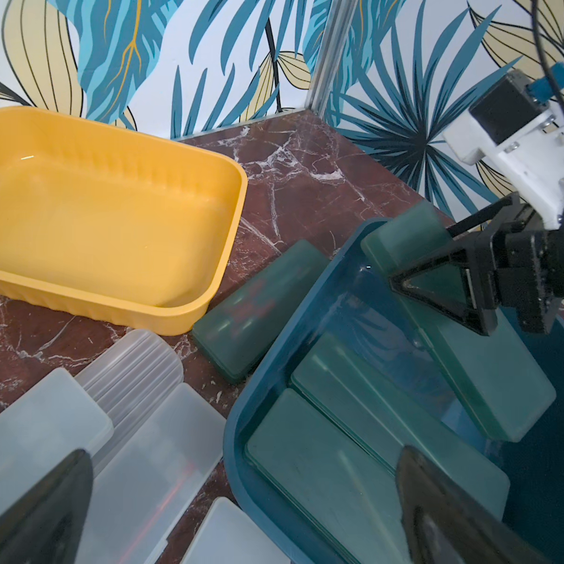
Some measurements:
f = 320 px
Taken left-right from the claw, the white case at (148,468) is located 76 millimetres to the left.
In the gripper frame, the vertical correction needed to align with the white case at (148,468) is 156 millimetres down.
